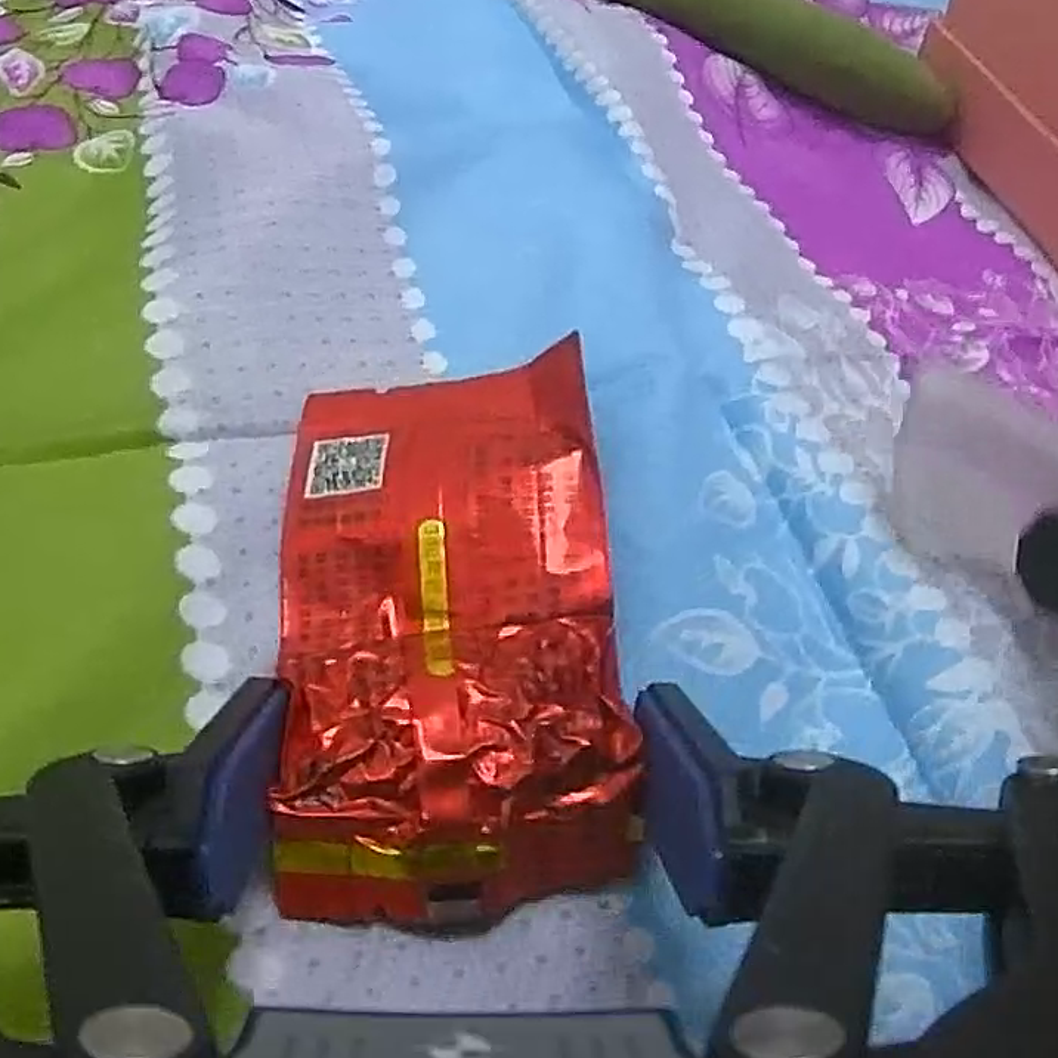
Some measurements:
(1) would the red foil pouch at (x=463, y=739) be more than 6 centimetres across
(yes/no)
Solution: No.
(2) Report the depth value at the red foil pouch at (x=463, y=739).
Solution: That's 0.142 metres.
